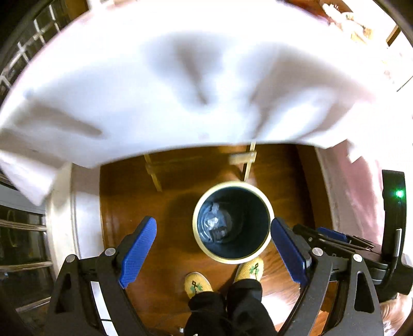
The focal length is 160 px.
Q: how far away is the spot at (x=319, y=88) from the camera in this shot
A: ~3.7 in
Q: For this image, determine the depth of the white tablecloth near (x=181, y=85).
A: ~3.4 in
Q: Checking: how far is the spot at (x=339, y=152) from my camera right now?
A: ~15.2 in
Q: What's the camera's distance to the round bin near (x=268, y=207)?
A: ~17.9 in
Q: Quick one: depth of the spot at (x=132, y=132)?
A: ~4.7 in
